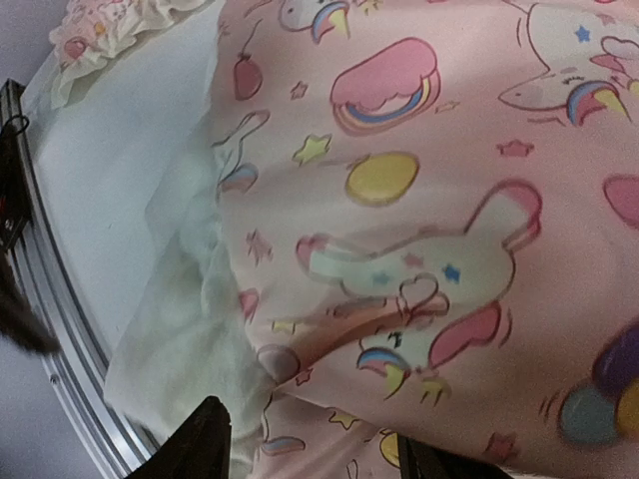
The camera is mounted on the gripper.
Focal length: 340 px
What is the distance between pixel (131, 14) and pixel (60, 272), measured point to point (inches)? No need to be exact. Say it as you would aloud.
Eleven inches
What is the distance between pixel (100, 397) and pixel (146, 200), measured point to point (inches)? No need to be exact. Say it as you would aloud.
Seven inches
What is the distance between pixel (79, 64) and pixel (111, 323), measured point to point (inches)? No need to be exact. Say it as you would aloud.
Eleven inches
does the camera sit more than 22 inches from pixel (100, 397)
No
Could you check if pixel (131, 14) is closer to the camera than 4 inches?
No
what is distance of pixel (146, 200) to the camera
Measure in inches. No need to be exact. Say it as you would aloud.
Eleven inches
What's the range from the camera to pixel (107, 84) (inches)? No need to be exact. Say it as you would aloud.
Twelve inches
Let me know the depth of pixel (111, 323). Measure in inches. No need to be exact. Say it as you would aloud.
Ten inches
